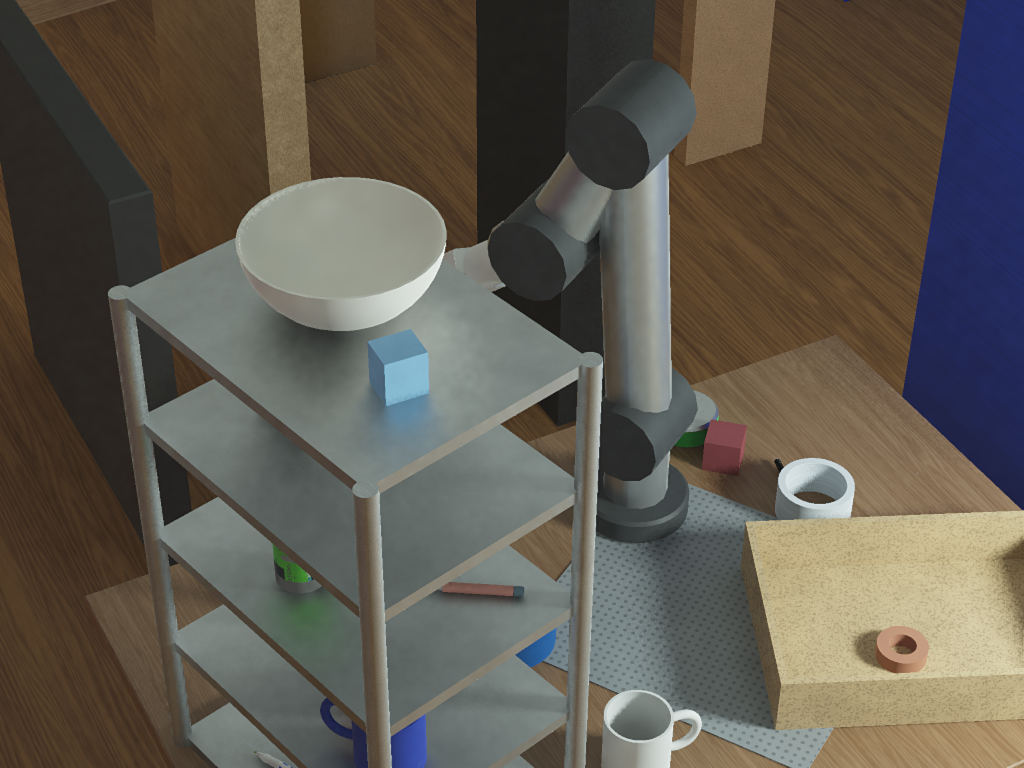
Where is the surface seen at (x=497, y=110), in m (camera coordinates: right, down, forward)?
(-0.026, -0.489, 3.732)

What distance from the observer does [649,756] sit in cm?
222.6

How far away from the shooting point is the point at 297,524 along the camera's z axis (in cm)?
190.5

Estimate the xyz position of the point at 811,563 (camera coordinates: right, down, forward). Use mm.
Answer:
(362, 217, 2523)

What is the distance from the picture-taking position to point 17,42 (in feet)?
11.42

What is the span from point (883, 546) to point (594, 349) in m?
1.39

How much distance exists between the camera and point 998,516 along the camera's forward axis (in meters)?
2.49

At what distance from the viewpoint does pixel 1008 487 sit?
289.1 cm

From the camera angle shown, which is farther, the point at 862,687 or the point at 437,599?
the point at 862,687

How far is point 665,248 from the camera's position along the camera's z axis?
2.35 meters

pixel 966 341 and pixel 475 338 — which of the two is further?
pixel 966 341

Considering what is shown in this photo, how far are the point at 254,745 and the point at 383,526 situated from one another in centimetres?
50.1

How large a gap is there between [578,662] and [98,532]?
1801 mm

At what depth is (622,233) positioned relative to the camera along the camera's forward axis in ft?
7.59

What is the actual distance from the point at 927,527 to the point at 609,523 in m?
0.38

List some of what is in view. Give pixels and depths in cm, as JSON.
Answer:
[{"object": "block", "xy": [398, 367], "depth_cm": 177.9}]

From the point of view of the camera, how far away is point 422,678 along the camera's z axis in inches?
77.32

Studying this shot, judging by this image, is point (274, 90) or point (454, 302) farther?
point (274, 90)
